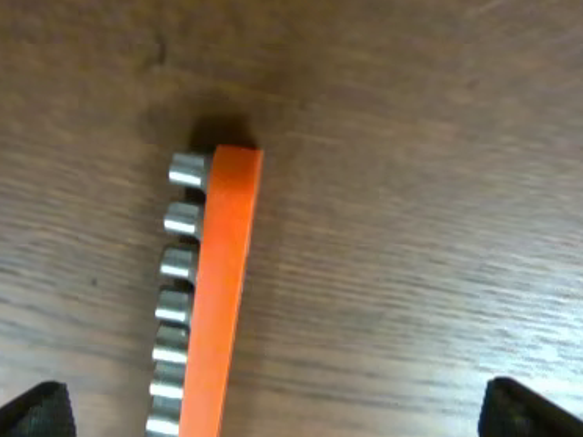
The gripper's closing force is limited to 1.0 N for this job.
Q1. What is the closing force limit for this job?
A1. 1.0 N

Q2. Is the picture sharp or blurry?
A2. The picture is rather soft and blurry, with little fine detail.

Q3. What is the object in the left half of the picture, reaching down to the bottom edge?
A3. It is a narrow orange strip or bar with a row of short silver cylinders along its left side.

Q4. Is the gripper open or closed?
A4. It looks open.

Q5. For this image, is the camera closer to the surface at column 563, row 224 or not, when compared with the surface at column 275, row 11?
A5. No.

